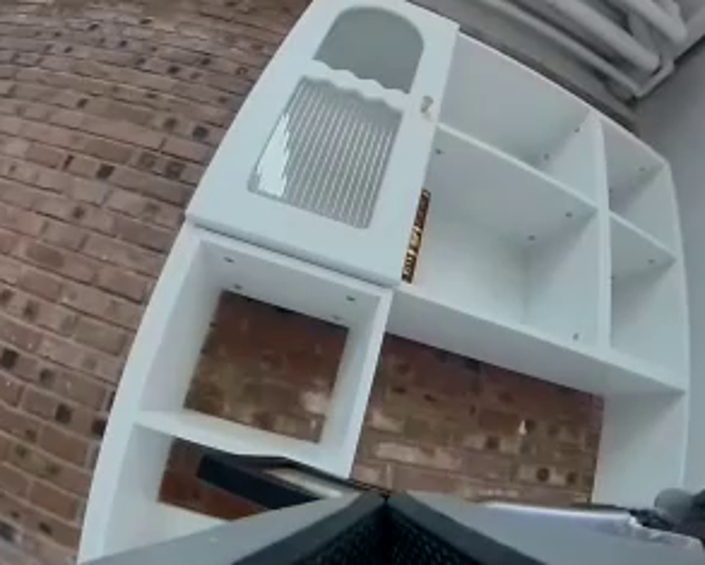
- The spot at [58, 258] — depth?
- 27.4 in
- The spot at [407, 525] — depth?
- 3.4 in
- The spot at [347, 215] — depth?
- 19.9 in
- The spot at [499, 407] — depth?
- 31.1 in
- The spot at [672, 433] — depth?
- 22.0 in
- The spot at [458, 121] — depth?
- 36.5 in
